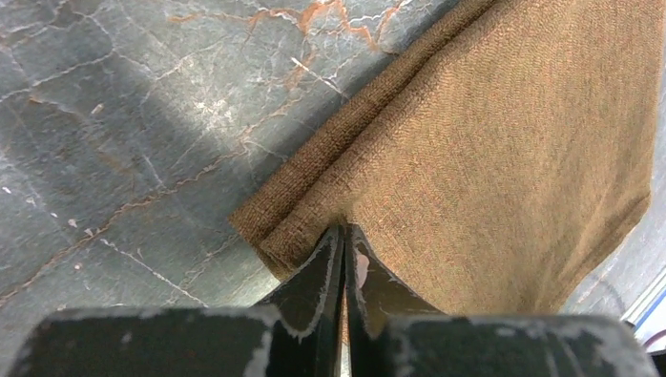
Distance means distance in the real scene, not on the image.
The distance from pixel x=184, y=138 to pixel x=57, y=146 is 1.1 inches.
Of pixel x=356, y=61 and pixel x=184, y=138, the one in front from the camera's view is pixel x=184, y=138.
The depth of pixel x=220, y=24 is 4.1 inches.
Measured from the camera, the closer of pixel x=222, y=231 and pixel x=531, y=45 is pixel x=222, y=231.
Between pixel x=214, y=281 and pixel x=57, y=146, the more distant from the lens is pixel x=214, y=281.
